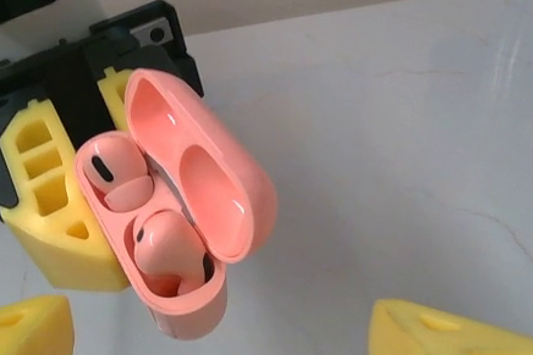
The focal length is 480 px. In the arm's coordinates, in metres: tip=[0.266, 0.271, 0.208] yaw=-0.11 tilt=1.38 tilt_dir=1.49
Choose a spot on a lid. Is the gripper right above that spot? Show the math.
Lid: pixel (229, 194)
Spot straight below the gripper: below the picture
Gap right in the picture ≈ 0.003 m
Gap up in the picture ≈ 0.025 m
Picture right, in the arm's axes = (cos(yaw), sin(yaw)) = (cos(-0.11), sin(-0.11)) = (0.994, -0.110)
Picture up, in the arm's axes = (-sin(yaw), cos(yaw)) = (0.110, 0.994)
Move = gap right × picture right + gap up × picture up = 0.003 × (0.994, -0.110) + 0.025 × (0.110, 0.994) = (0.006, 0.025) m
Target = tip + move = (0.266, 0.271) + (0.006, 0.025) = (0.272, 0.296) m
Distance to move = √(0.006² + 0.025²) = 0.026 m
Lined up (within 0.02 m)? 0.026 ≥ 0.02, so no
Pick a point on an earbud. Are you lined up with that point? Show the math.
Earbud: pixel (114, 164)
Spot straight below the gripper: below the picture
Gap right in the picture ≈ -0.025 m
Gap up in the picture ≈ 0.038 m
Picture right, in the arm's axes = (cos(yaw), sin(yaw)) = (cos(-0.11), sin(-0.11)) = (0.994, -0.110)
Picture up, in the arm's axes = (-sin(yaw), cos(yaw)) = (0.110, 0.994)
Move = gap right × picture right + gap up × picture up = -0.025 × (0.994, -0.110) + 0.038 × (0.110, 0.994) = (-0.021, 0.041) m
Target = tip + move = (0.266, 0.271) + (-0.021, 0.041) = (0.245, 0.312) m
Distance to move = √((-0.021)² + 0.041²) = 0.046 m
Lined up (within 0.02 m)? 0.046 ≥ 0.02, so no
